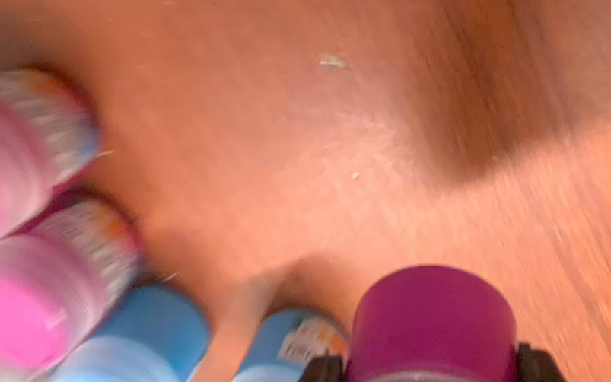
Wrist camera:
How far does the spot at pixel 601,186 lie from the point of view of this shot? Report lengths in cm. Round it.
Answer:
About 12 cm.
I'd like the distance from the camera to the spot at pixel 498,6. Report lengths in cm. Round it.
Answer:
About 11 cm.
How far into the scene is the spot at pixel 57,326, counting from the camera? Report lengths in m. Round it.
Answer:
About 0.16 m.
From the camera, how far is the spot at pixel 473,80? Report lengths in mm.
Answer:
About 117 mm.
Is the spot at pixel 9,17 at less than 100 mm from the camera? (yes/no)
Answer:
No.
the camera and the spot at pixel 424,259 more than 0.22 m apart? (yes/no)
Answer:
No.
